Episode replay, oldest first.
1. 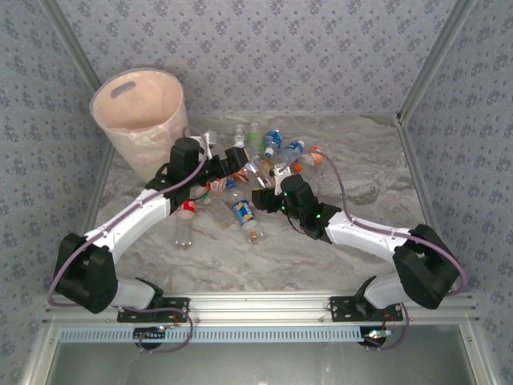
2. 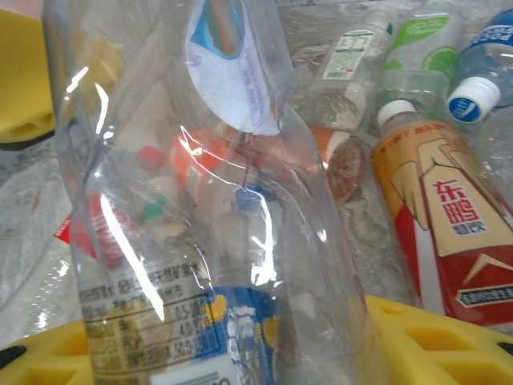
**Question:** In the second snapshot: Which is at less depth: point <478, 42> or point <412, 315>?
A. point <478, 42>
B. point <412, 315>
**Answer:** B

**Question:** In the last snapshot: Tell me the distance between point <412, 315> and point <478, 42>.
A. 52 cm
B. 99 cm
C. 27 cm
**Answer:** C

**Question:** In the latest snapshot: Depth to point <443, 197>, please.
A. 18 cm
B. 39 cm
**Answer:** A

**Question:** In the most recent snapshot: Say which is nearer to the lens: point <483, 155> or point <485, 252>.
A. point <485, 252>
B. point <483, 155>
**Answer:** A

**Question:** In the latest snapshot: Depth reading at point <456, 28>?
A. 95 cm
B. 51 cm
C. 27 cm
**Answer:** C

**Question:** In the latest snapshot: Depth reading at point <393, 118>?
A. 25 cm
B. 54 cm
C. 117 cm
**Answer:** A

